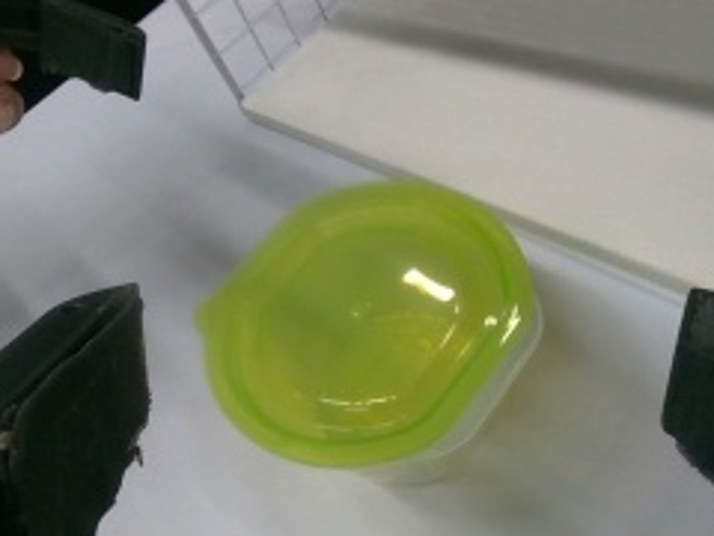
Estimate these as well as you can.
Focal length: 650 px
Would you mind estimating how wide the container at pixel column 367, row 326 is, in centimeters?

10.0cm, roughly.

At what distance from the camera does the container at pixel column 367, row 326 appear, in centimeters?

About 21.5cm.

